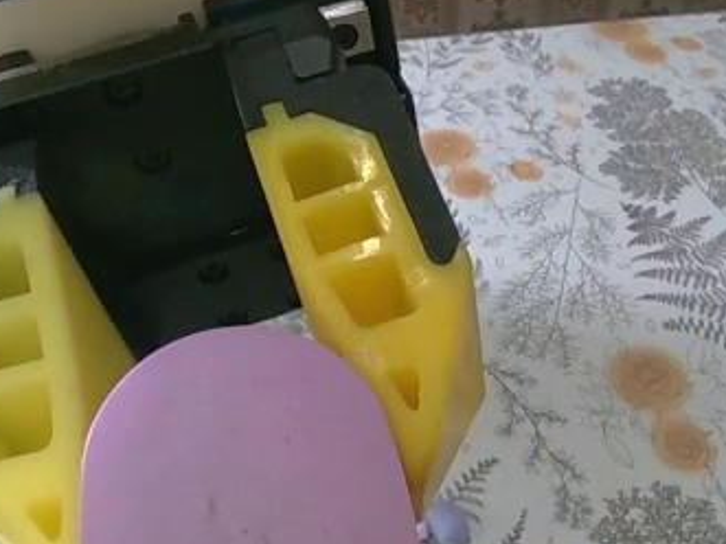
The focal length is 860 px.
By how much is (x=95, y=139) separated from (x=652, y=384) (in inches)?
12.95

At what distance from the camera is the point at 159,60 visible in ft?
0.50

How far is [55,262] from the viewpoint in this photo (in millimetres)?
131

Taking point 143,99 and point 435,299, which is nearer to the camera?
point 435,299

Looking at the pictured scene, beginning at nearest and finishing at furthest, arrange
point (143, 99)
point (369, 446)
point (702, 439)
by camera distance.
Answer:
point (369, 446) → point (143, 99) → point (702, 439)

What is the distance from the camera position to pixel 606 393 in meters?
0.41

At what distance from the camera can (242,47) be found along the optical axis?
0.501ft

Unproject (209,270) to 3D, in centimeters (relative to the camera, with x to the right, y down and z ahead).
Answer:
(-3.2, 0.0, 18.1)

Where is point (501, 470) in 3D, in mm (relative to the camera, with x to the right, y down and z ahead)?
(63, 90, 382)

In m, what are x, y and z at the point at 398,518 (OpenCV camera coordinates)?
(0.004, 0.030, 0.105)

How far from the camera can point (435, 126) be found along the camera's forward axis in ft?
1.91

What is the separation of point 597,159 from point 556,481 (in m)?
0.25

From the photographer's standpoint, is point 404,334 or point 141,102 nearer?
point 404,334

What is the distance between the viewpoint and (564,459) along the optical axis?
38.5 centimetres

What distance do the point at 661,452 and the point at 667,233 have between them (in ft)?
0.52

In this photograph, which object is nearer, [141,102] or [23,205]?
[23,205]

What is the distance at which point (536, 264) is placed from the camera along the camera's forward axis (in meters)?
0.48

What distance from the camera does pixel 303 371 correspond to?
0.12 meters

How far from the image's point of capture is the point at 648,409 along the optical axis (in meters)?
0.40

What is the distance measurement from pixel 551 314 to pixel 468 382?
1.109 ft

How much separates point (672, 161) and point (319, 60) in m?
0.45

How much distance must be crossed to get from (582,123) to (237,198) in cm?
45.1

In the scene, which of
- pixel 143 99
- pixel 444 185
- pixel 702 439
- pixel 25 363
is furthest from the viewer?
pixel 444 185
